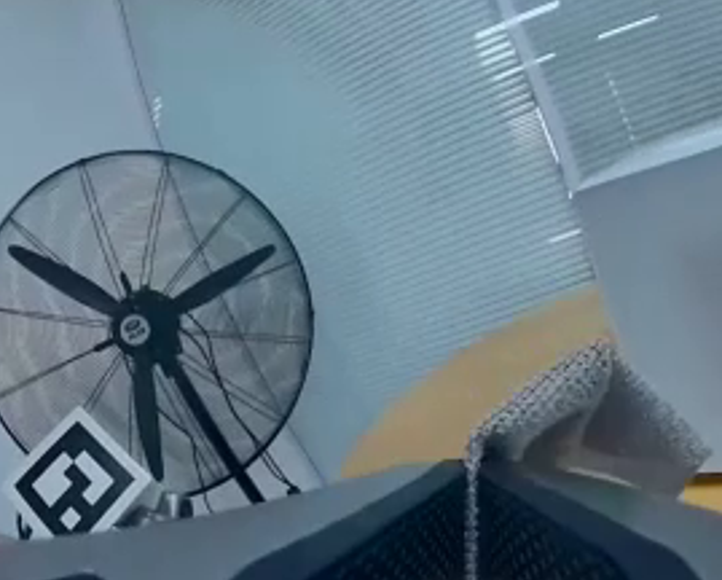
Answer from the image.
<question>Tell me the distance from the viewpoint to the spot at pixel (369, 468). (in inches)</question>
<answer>About 20.9 in.</answer>
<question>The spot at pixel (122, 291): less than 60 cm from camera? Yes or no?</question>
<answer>No.</answer>
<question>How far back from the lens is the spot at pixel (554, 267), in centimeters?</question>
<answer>About 87.9 cm.</answer>
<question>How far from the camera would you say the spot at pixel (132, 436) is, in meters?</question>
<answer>About 0.866 m.</answer>
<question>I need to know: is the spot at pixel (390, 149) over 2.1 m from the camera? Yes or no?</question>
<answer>No.</answer>
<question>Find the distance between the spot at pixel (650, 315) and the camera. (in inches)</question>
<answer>About 8.4 in.</answer>
